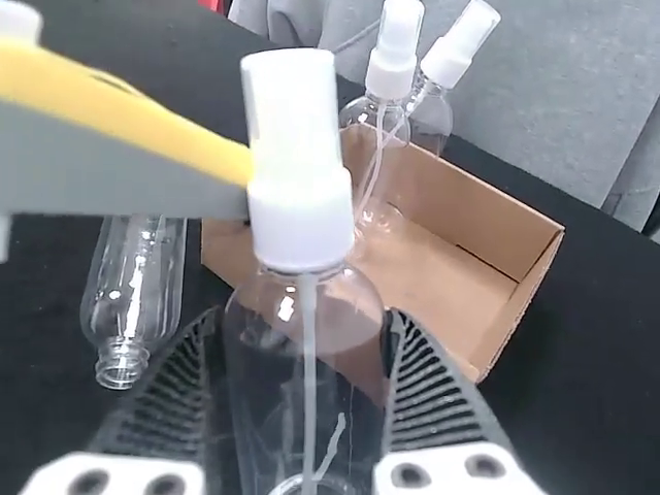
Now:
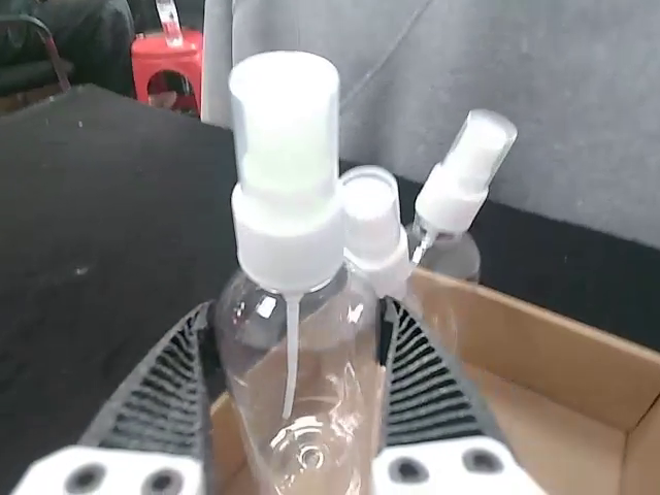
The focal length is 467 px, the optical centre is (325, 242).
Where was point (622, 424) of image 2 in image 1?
[517, 275]
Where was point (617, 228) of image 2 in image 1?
[547, 178]
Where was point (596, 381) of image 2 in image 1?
[506, 238]
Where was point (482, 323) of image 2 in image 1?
[437, 186]
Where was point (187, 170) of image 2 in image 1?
[207, 49]
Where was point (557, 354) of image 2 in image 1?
[484, 215]
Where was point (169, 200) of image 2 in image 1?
[190, 67]
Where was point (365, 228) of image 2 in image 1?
[392, 46]
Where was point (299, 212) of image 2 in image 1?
moved
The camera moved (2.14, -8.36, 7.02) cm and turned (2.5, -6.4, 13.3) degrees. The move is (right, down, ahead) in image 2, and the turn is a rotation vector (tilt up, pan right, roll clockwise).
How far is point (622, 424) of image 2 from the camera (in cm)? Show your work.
Match in image 1: (517, 275)
Lens distortion: small
Without the rotation = (517, 275) rotated by (-2.5, 6.4, -13.3) degrees = (586, 244)
Disparity in y = 244 - 424 = -180 px
Pixels from centre = 244 - 242 = 2 px
Depth = (focal length · move down - pixels from centre · move ahead) / disparity = (467 · (-8.36) - 2 · 7.02) / (-180) = (-3904.12 - 14.04) / (-180) = -3918.16 / (-180) = 21.8 cm
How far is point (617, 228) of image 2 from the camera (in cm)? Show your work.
Match in image 1: (547, 178)
Lens distortion: small
Without the rotation = (547, 178) rotated by (-2.5, 6.4, -13.3) degrees = (592, 137)
Disparity in y = 137 - 228 = -91 px
Pixels from centre = 137 - 242 = -105 px
Depth = (focal length · move down - pixels from centre · move ahead) / disparity = (467 · (-8.36) - (-105) · 7.02) / (-91) = (-3904.12 - (-737.1)) / (-91) = -3167.02 / (-91) = 34.8 cm
